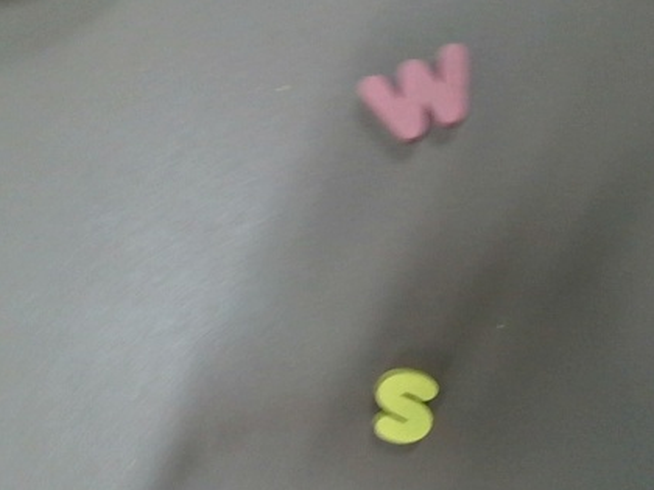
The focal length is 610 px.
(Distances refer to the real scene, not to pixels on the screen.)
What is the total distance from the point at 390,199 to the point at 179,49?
0.09 meters

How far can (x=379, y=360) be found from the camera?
209 mm

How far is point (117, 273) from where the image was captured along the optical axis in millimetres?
209

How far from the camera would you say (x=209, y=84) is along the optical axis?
21.0cm

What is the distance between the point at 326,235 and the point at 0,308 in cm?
11.8

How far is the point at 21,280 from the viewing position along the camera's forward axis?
20.8cm

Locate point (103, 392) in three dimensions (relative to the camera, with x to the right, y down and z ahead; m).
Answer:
(-0.080, 0.053, 0.208)

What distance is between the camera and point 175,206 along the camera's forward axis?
20.9 cm

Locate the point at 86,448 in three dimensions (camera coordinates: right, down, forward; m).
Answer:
(-0.087, 0.073, 0.207)

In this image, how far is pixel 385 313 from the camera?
21.0 cm

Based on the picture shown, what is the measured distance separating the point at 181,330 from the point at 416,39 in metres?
0.13

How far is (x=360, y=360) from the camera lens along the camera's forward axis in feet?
0.69

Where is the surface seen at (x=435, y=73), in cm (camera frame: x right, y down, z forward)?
(3.6, -5.7, 21.0)

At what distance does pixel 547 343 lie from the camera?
8.27 inches

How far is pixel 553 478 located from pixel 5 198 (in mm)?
217

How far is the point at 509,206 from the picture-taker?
211 millimetres

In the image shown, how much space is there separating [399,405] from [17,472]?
0.14 metres

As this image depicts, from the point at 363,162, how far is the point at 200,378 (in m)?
0.09
